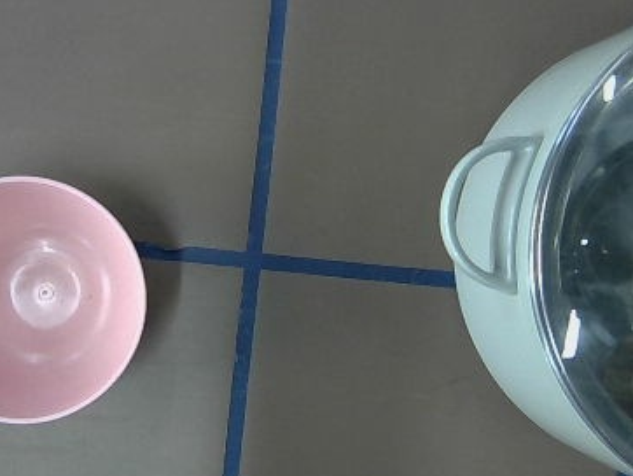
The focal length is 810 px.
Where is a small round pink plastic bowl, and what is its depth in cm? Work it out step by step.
Location: (20, 286)
Opposite edges: (21, 177), (21, 422)
Apparent span = 422 - 177 = 245 px
Physical span: about 13.4 cm
Depth = focal length * physical span / apparent span = 810 * 13.4 / 245 = 44.3 cm
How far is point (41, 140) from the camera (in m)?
0.493
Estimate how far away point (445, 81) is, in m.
0.490
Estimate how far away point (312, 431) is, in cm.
49.5
